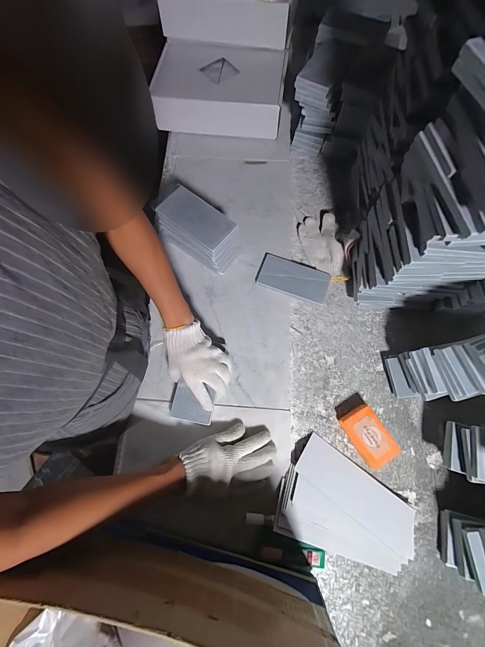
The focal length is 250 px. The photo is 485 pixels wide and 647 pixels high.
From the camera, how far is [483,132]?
0.799ft

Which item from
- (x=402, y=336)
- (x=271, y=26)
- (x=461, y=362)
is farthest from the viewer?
(x=271, y=26)

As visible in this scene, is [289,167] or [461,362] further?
[289,167]

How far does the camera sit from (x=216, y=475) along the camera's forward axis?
40.8 centimetres

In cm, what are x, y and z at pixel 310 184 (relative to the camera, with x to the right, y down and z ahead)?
(17.7, -36.3, 66.3)

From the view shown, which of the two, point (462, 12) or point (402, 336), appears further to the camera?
point (402, 336)

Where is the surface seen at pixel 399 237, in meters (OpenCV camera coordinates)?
(0.246, -0.135, 0.399)

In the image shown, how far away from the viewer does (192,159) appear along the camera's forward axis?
0.686 meters

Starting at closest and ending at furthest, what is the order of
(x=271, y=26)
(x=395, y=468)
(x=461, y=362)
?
(x=461, y=362) < (x=395, y=468) < (x=271, y=26)

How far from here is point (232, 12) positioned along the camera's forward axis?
26.04 inches

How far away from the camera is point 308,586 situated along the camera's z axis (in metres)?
0.375

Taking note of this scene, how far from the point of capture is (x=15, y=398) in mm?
184

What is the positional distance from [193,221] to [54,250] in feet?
1.071

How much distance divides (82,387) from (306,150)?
759 mm

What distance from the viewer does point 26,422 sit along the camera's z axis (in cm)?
20.0

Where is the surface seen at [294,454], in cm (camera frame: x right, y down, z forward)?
(9.5, 23.9, 46.3)

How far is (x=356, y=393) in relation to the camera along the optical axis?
504 millimetres

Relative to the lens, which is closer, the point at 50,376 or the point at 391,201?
the point at 50,376

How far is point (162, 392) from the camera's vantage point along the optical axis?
1.620 feet

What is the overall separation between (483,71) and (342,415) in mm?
479

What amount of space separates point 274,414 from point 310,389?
0.087 meters

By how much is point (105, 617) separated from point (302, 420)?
35.9cm

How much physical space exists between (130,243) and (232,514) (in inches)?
18.01
